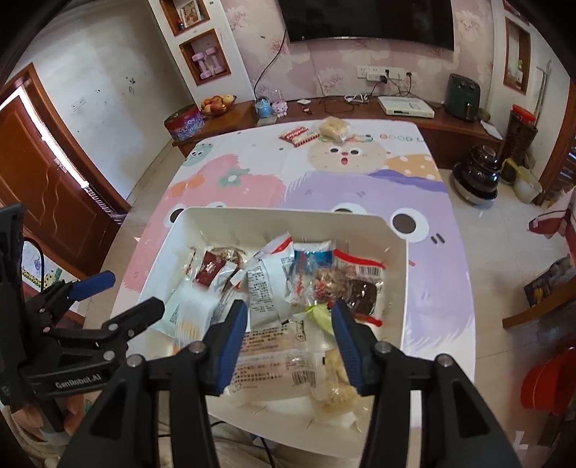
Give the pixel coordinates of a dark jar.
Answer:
(477,176)

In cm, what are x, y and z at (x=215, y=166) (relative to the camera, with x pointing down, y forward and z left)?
(-20.8, 51.6, 18.7)

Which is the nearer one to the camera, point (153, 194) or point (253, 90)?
point (253, 90)

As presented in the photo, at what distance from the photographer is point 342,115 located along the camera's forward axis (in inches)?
43.28

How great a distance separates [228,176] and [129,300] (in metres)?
0.354

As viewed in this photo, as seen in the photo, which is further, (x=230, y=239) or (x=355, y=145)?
(x=355, y=145)

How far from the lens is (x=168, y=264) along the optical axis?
0.296 metres

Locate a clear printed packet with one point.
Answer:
(281, 364)

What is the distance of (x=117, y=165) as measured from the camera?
1622 millimetres

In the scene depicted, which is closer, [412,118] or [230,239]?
[230,239]

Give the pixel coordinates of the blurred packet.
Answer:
(191, 317)

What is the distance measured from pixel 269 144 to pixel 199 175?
0.198 m

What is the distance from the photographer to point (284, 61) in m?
1.079

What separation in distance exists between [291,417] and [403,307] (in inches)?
7.21

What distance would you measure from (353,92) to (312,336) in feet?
5.266

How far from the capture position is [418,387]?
61 millimetres

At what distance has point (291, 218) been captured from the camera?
0.265 metres

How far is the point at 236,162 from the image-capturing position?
19.76 inches

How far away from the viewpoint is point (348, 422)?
0.190 metres

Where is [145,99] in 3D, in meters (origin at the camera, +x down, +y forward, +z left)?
(-1.730, 1.707, 1.673)
